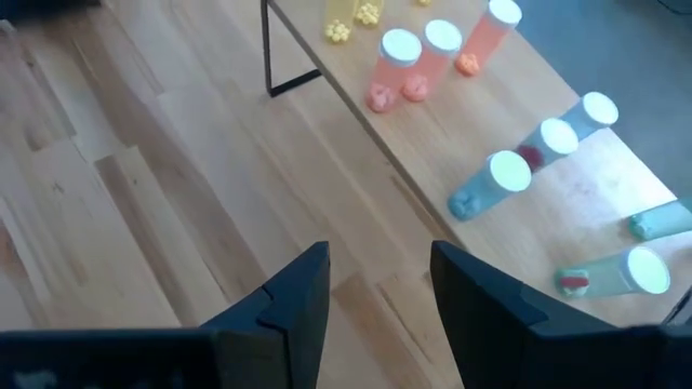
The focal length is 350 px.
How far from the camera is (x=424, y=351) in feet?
1.175

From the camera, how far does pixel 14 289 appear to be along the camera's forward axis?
1.014ft

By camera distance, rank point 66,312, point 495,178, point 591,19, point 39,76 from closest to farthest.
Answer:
point 495,178 → point 66,312 → point 39,76 → point 591,19

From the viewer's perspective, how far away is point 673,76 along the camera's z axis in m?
1.970

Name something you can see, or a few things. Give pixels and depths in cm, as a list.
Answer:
- shelf (508, 103): 30.6 cm

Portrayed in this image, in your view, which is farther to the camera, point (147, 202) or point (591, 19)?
point (591, 19)

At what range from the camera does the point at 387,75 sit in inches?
9.35

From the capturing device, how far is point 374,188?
1.360 feet

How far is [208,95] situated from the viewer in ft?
1.366

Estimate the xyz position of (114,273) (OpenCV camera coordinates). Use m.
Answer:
(-0.227, 0.075, 0.328)

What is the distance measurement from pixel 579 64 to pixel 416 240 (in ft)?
6.548

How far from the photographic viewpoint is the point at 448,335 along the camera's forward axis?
93 millimetres

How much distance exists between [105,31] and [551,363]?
545mm

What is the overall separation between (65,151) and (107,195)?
0.222 feet

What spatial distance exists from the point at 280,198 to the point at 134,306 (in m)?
0.171

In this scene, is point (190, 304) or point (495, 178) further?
point (190, 304)

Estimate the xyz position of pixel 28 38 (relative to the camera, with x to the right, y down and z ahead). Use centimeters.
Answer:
(-37.4, -18.0, 39.9)

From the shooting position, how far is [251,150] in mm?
402
